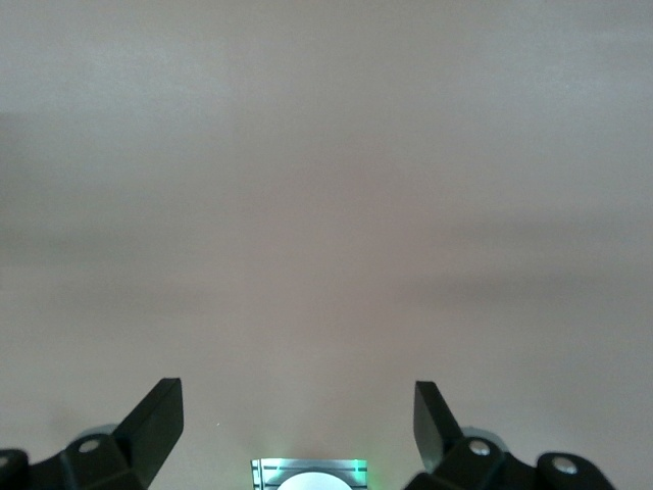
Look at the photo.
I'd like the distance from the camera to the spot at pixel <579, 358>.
Somewhere near 590 mm.
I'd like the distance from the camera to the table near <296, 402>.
Somewhere near 627 mm.
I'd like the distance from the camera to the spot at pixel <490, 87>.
Somewhere near 492 mm.
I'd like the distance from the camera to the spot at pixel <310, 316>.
Somewhere near 585 mm.
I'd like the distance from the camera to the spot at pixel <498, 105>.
Somewhere near 498 mm.
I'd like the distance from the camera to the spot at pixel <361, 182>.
Somewhere near 529 mm.
